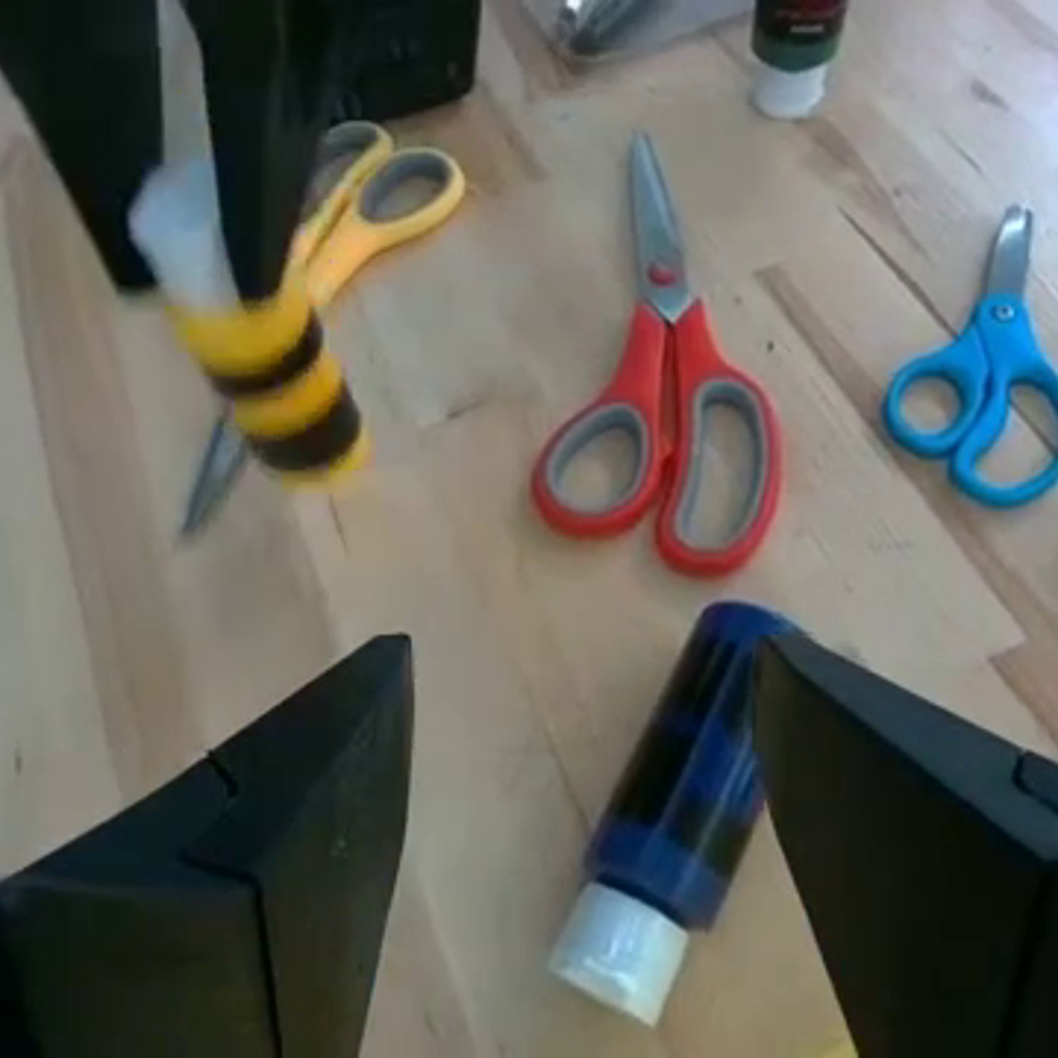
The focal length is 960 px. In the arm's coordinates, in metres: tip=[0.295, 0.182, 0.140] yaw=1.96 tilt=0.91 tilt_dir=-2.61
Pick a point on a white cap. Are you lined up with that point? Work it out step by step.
White cap: pixel (621, 950)
Going straight down, the gripper lands at: (657, 883)
Gap right in the picture ≈ -0.009 m
Gap up in the picture ≈ -0.014 m
Picture right, in the arm's axes = (cos(yaw), sin(yaw)) = (cos(1.96), sin(1.96)) = (-0.379, 0.925)
Picture up, in the arm's axes = (-sin(yaw), cos(yaw)) = (-0.925, -0.379)
Move = gap right × picture right + gap up × picture up = -0.009 × (-0.379, 0.925) + (-0.014) × (-0.925, -0.379) = (0.016, -0.003) m
Goal = tip + move = (0.295, 0.182) + (0.016, -0.003) = (0.311, 0.179) m
Length of the move = √(0.016² + (-0.003)²) = 0.016 m
Lined up (within 0.02 m)? 0.016 < 0.02, so yes
